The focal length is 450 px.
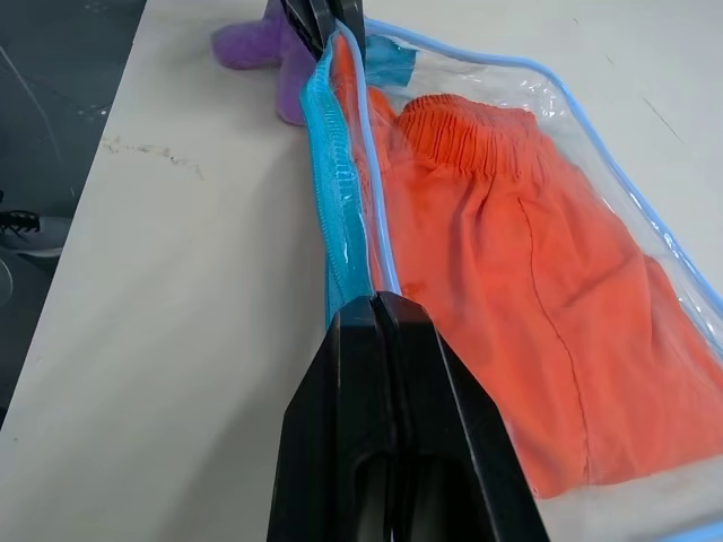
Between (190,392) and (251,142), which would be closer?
(190,392)

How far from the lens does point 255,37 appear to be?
0.262m

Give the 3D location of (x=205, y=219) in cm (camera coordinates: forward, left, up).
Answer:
(21.8, 7.3, 2.3)

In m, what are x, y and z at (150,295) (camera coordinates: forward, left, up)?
(0.188, 0.086, -0.012)

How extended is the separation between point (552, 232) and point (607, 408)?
72 millimetres

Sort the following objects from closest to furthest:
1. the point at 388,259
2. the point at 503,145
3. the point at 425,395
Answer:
the point at 425,395
the point at 388,259
the point at 503,145

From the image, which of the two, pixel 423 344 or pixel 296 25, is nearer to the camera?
pixel 423 344

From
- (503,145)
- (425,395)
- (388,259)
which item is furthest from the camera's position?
(503,145)

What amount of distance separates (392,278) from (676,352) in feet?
0.409

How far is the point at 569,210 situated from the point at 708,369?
81mm

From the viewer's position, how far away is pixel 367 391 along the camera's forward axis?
0.063m

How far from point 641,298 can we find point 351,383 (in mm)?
162

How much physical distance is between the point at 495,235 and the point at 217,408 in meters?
0.124

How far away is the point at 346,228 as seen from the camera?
0.119 metres

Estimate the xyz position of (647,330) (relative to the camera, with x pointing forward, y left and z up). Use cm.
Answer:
(17.0, -11.2, -2.5)

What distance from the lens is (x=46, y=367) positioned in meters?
0.158

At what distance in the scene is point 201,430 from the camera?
6.28 inches

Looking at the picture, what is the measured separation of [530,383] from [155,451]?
12.8 centimetres

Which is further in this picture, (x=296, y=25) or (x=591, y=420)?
(x=296, y=25)

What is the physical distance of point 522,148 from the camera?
202 millimetres

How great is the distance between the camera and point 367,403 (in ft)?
0.199

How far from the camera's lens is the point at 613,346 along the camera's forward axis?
16.0 cm

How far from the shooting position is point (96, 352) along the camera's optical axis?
6.57 inches
